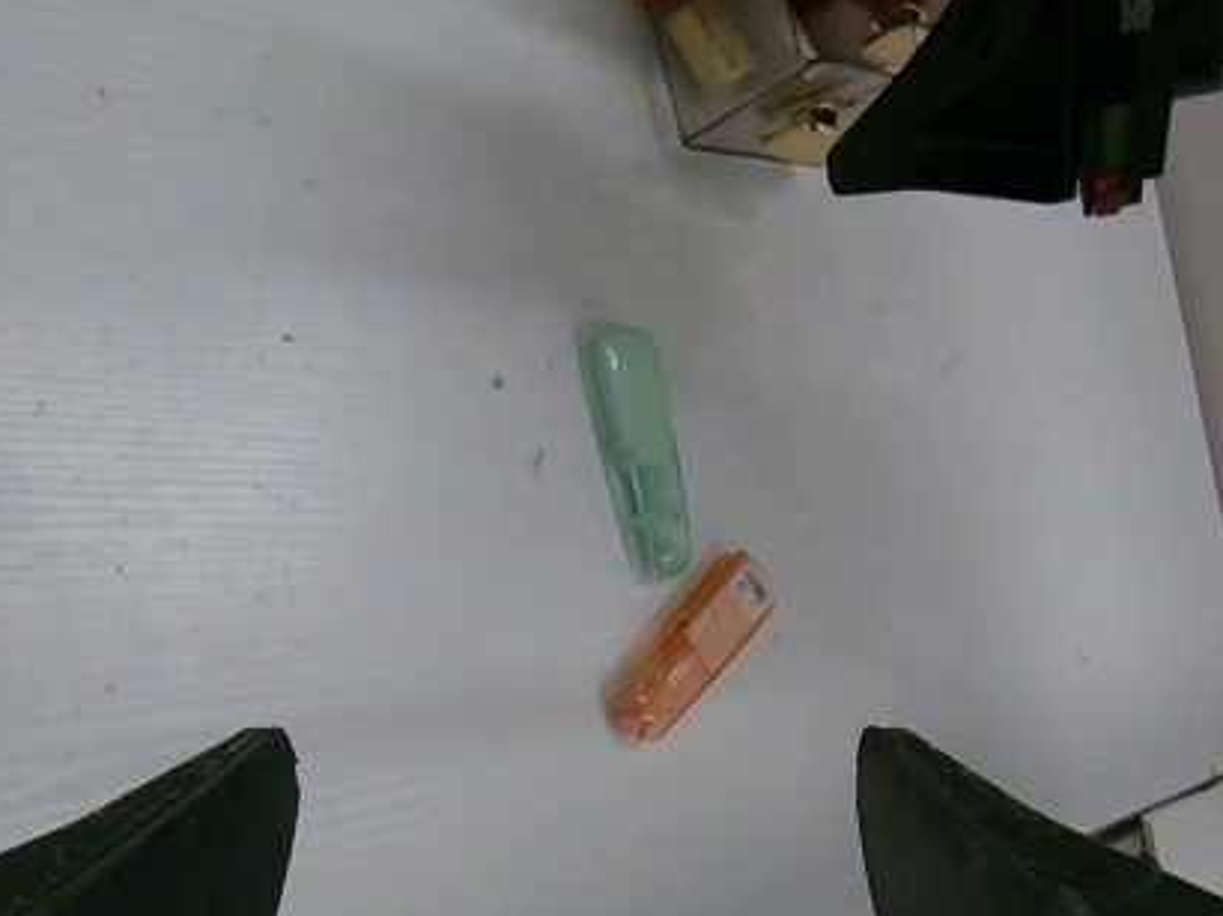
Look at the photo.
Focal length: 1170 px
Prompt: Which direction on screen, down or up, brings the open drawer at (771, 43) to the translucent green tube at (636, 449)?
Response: down

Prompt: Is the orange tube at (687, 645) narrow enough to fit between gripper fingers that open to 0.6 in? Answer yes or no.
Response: No.

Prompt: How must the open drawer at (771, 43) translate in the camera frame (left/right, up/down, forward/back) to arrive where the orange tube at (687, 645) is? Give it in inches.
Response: 1.2 to the left, 8.3 down, 0.7 back

